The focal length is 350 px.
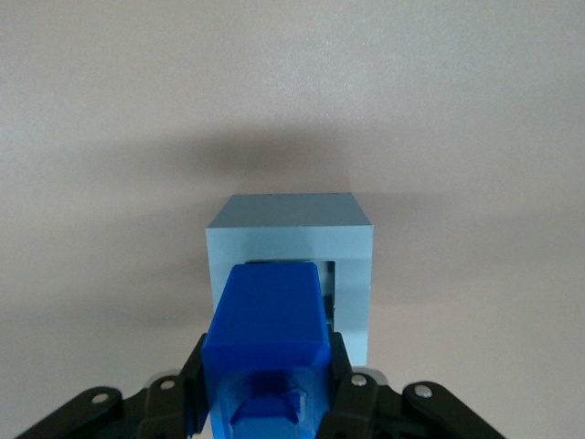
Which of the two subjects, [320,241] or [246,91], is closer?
[320,241]

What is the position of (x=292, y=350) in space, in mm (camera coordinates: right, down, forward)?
(-2, 47, 127)

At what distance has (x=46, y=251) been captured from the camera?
0.279m

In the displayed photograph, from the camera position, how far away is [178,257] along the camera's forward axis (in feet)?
0.917

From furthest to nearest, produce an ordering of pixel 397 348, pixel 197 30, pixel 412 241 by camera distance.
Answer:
pixel 397 348 > pixel 412 241 > pixel 197 30

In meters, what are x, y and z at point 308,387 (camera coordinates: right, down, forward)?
(0.004, 0.061, 0.127)

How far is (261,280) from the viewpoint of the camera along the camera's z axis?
6.88 inches

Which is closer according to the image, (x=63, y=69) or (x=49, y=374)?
(x=63, y=69)

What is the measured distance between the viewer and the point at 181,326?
299 mm

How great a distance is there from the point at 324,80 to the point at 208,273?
171 millimetres

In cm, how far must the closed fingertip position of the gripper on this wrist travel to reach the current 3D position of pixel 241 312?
2.1

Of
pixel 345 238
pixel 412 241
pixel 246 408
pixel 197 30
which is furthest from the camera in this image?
pixel 412 241

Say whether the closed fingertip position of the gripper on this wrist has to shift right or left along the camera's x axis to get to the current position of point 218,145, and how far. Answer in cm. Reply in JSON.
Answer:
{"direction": "left", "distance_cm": 4.6}

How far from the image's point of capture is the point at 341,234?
0.188m

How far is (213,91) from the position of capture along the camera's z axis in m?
0.242

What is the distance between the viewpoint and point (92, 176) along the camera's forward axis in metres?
0.260

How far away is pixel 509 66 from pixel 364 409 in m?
0.246

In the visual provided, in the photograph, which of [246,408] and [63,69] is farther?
[63,69]

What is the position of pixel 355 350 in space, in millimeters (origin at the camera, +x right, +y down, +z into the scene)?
(35, 78, 210)

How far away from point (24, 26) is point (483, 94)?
0.311 meters

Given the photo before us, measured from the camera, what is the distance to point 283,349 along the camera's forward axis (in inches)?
5.00

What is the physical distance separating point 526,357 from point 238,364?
11.58 inches

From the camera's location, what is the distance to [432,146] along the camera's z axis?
253 millimetres

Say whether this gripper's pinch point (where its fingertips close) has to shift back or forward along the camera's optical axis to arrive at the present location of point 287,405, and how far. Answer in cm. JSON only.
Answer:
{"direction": "back", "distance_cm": 3.6}

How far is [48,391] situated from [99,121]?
254 millimetres

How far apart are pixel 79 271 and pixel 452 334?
0.316 m

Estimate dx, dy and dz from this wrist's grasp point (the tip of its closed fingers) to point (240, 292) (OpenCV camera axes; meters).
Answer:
(-0.016, -0.020, 0.009)
